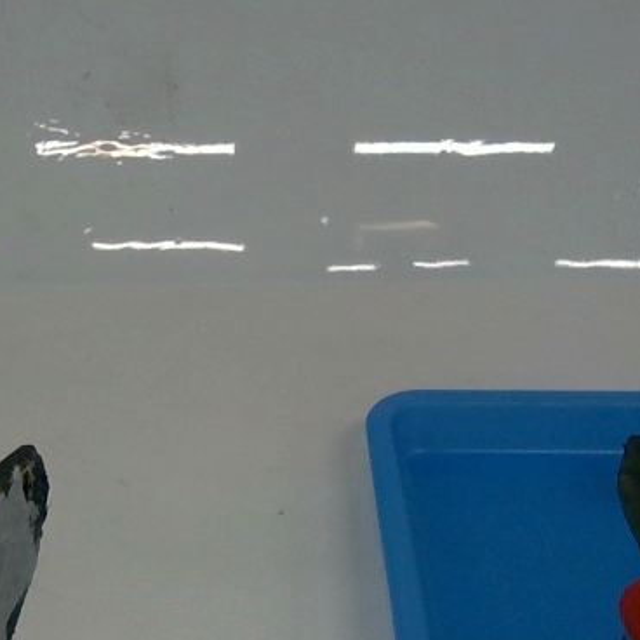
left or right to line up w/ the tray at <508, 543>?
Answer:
right
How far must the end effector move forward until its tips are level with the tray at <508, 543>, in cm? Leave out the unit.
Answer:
17.1
